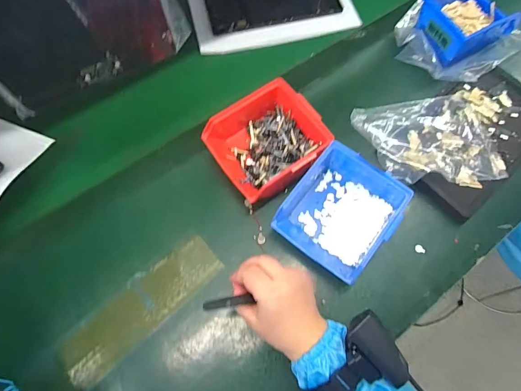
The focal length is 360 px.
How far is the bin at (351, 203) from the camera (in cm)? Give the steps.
Endpoints: (377, 168), (309, 258)
Physical span: about 14.5 cm
Span in pixels = sqrt((377 - 309)^2 + (258 - 168)^2) = 113 px
Distance from the camera = focal length * physical span / span in pixels = 360 * 14.5 / 113 = 46.2 cm
